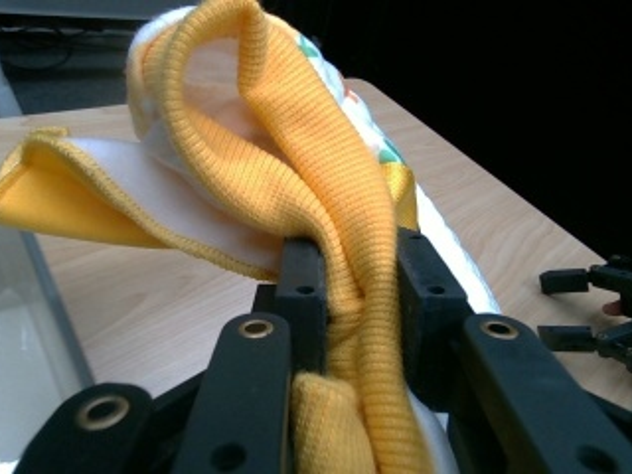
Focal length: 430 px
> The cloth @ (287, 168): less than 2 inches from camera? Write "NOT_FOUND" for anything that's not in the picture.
No
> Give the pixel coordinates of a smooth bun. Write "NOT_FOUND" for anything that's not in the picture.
NOT_FOUND
